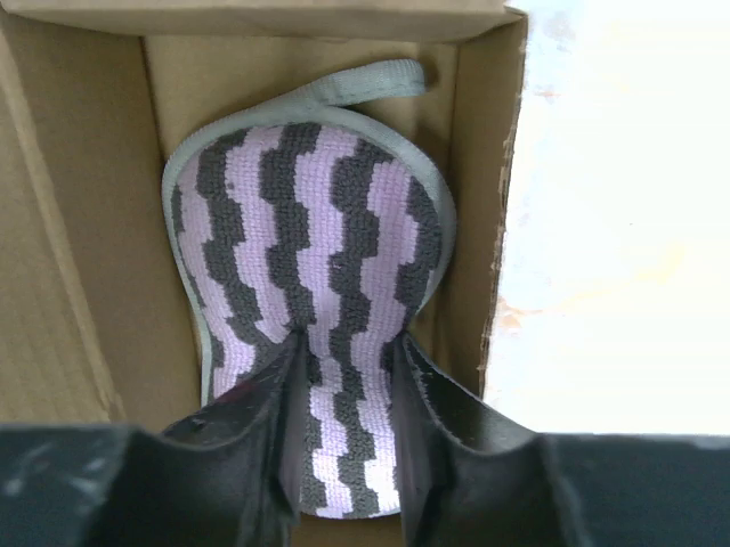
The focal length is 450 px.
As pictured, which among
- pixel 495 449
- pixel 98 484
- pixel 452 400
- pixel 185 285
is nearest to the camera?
pixel 98 484

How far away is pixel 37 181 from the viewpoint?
9.3 cm

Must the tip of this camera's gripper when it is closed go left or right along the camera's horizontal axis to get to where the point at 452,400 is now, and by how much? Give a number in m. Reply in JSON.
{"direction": "right", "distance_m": 0.021}

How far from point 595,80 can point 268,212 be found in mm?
100

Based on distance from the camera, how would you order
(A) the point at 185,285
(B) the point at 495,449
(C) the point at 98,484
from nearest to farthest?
(C) the point at 98,484 → (B) the point at 495,449 → (A) the point at 185,285

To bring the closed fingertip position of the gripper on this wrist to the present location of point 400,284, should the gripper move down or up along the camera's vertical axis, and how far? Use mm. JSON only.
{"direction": "up", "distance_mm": 18}

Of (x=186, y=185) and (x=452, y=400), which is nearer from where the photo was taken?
(x=452, y=400)

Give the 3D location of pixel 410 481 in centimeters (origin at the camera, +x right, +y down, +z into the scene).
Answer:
(0.9, 4.1, 8.9)

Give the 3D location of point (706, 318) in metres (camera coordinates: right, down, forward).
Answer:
(0.123, 0.015, 0.159)

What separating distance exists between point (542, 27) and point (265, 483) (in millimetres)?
130

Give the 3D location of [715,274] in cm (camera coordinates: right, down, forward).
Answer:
(12.1, -0.1, 15.2)

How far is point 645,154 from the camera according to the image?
0.135m

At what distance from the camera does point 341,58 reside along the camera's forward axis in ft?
0.406

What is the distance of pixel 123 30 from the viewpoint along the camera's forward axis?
0.355 ft

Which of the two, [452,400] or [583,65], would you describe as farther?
[583,65]

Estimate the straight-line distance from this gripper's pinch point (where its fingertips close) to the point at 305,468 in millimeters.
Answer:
50

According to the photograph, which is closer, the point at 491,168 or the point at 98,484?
the point at 98,484

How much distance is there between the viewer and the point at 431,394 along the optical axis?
9.1cm

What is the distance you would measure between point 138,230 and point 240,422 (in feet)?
0.249

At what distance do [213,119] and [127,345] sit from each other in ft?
0.229

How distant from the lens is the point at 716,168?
137 mm

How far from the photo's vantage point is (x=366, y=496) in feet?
0.510

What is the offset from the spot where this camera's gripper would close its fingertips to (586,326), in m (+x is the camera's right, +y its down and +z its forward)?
(0.084, -0.002, 0.012)

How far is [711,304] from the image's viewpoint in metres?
0.157

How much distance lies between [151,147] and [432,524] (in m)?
0.122

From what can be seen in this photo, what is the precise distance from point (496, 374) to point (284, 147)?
0.376 ft

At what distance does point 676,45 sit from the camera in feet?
0.401
